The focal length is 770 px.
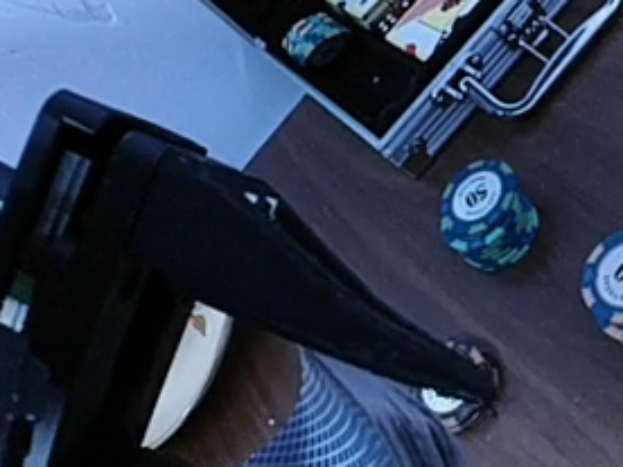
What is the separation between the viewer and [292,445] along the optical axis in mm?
156

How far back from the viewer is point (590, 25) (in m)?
0.366

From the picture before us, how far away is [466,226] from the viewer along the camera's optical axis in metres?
0.341

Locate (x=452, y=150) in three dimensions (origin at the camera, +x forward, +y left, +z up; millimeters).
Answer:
(408, -76, 45)

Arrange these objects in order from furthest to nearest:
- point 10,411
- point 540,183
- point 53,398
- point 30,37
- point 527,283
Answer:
point 30,37 → point 540,183 → point 527,283 → point 53,398 → point 10,411

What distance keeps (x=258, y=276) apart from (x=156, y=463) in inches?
3.13

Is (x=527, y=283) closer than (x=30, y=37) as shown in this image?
Yes

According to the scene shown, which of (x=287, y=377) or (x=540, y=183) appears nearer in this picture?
(x=540, y=183)

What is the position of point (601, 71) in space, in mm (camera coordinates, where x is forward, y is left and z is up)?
(358, -144, 82)

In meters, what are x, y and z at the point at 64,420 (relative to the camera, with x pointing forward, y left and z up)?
(0.139, 0.048, -0.035)

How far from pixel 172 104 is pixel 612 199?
0.374 m

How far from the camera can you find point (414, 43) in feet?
1.437

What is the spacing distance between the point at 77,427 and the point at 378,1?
15.77 inches

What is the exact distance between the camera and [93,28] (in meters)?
0.539

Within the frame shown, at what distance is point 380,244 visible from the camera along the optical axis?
1.354 feet

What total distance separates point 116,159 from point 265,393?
0.305m

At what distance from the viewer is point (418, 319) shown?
36.7 centimetres

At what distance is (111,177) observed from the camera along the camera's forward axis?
13.3cm

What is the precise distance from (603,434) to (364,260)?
177mm

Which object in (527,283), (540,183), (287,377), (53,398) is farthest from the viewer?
(287,377)

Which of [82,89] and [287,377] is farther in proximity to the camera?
[82,89]

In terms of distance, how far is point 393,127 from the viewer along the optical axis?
396 millimetres

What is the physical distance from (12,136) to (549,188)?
1.311 feet
